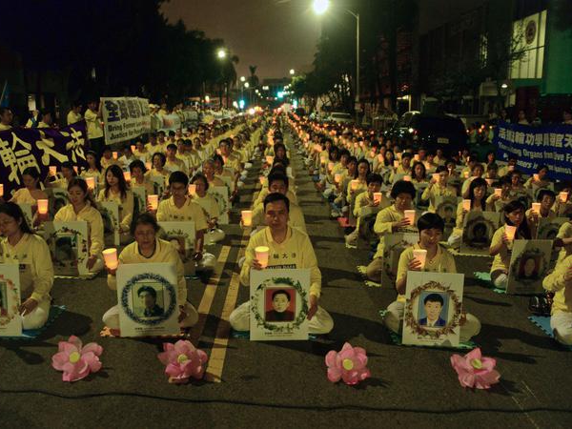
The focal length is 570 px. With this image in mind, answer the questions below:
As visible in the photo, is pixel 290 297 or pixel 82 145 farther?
pixel 82 145

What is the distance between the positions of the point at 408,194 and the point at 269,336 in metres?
3.46

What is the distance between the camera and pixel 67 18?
2675cm

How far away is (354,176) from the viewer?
39.9 ft

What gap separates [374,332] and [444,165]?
8006 mm

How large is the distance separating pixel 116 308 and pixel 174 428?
1.97 meters

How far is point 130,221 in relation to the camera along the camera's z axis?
30.8ft

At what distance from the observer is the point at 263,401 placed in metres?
4.59

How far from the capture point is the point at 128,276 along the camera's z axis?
535 cm

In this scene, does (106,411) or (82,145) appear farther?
(82,145)

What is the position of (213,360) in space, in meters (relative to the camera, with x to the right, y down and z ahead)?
(-0.68, 1.37, 5.31)

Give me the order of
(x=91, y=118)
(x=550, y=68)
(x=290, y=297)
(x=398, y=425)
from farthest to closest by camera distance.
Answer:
(x=550, y=68), (x=91, y=118), (x=290, y=297), (x=398, y=425)

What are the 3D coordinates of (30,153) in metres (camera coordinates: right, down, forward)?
(-5.84, -1.40, 12.82)

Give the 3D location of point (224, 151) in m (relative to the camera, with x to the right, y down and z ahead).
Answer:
(-1.71, -1.76, 15.75)

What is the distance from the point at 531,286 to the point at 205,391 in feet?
15.0

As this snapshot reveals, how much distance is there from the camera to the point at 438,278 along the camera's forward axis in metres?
5.29

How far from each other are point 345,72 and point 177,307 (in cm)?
6755

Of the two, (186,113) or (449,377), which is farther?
(186,113)

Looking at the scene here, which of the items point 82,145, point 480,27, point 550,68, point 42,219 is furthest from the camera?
point 480,27

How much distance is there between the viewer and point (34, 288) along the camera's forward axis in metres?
5.79

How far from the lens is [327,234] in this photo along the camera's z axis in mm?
11022

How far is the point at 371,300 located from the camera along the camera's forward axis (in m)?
7.12

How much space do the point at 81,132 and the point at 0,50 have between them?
1996cm
